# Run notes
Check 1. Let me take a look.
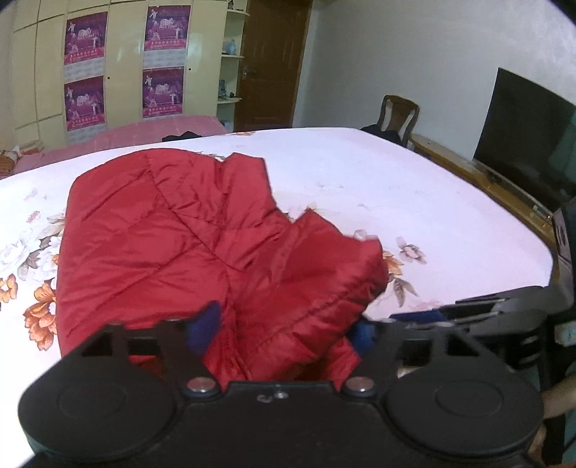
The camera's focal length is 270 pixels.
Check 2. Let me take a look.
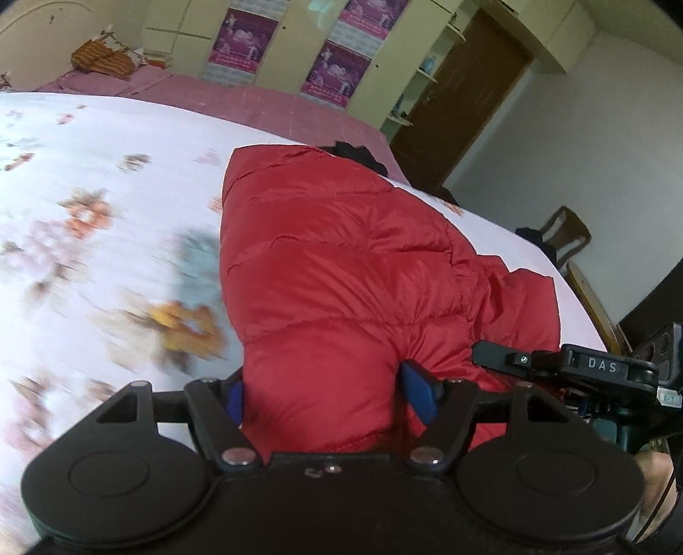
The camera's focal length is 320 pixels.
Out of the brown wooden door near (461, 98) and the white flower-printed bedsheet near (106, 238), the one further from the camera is the brown wooden door.
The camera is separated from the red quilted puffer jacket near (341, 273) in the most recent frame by 0.15 m.
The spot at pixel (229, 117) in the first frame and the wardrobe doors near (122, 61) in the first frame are 1.41 m apart.
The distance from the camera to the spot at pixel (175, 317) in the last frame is 0.24 m.
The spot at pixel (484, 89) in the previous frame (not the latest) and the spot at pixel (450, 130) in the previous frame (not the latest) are 0.46 m apart.
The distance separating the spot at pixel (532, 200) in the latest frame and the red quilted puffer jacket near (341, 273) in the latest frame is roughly 2.80 m.
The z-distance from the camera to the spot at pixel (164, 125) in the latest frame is 0.42 m.
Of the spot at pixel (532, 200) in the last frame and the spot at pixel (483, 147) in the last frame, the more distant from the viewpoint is the spot at pixel (483, 147) in the last frame.
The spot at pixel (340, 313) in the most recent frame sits 0.14 m from the camera.
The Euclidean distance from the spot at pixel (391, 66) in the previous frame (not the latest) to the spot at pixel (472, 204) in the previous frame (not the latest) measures 2.05 m.
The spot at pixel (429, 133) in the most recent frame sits 2.79 m from the camera.
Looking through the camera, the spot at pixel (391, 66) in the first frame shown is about 1.87 m away.
